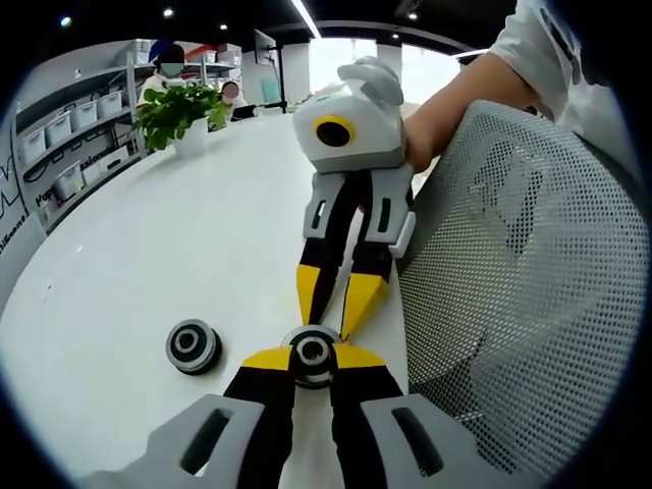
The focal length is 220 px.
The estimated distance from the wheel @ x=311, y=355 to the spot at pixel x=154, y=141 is 0.81 m.
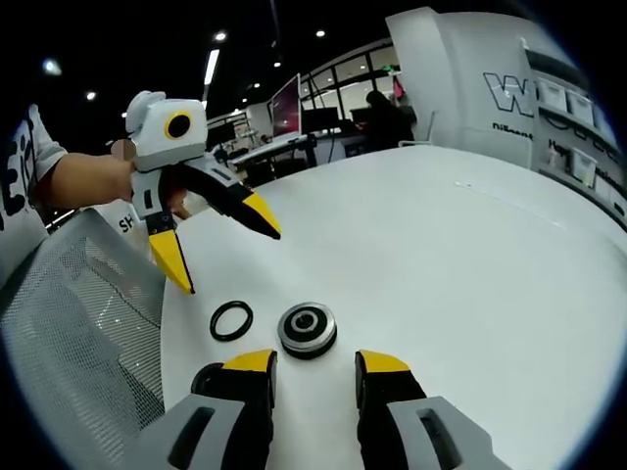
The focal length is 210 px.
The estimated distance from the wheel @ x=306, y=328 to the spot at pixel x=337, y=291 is 0.06 m.
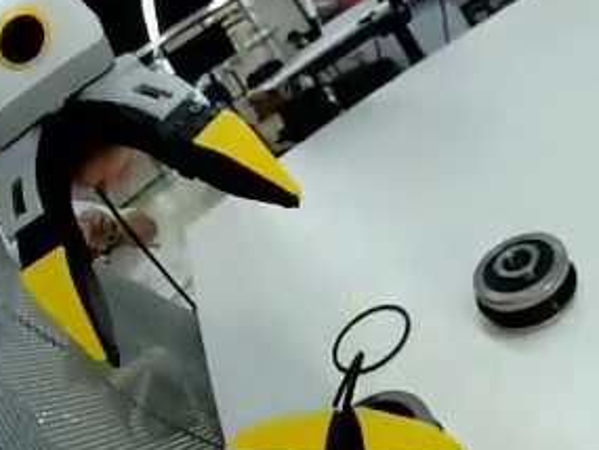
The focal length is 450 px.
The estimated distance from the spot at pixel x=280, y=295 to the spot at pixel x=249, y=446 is 0.22 m.
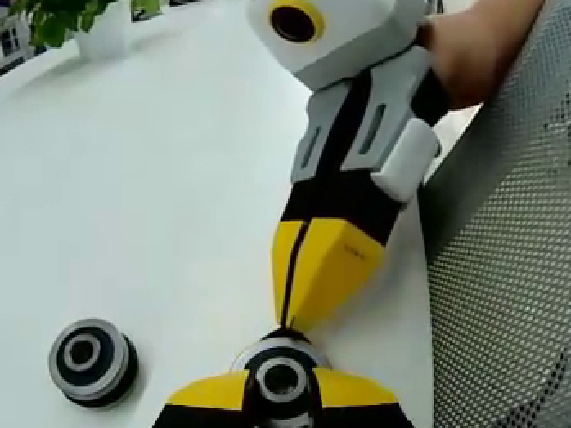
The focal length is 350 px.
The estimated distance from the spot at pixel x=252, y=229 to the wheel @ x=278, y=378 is 0.11 m.
